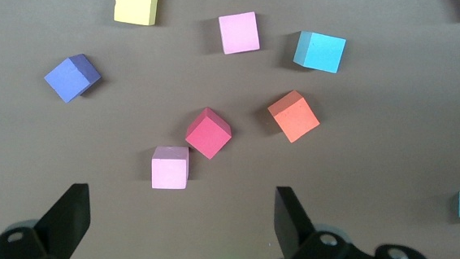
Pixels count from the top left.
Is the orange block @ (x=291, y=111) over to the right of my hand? yes
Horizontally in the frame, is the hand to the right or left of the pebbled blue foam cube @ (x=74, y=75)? right
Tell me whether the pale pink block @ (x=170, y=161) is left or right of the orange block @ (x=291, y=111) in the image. left
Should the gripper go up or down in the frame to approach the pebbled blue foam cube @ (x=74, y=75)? up
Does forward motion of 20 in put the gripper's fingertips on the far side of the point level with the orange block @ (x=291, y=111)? yes
